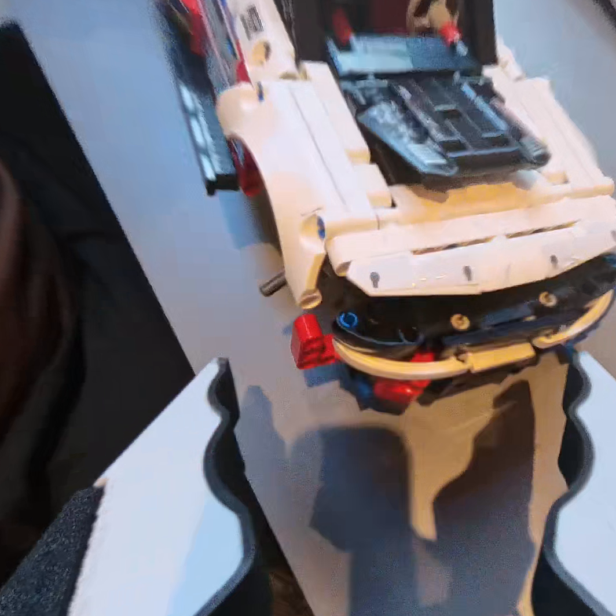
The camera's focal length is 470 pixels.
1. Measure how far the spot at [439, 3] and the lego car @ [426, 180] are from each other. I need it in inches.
Approx. 3.5 in.
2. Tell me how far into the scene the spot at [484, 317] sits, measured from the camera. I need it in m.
Approx. 0.134 m.
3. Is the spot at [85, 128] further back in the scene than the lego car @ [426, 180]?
Yes.
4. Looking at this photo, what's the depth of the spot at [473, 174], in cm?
Approx. 13.3 cm.
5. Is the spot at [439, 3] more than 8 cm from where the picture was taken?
Yes.
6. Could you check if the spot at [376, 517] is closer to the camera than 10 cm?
No.
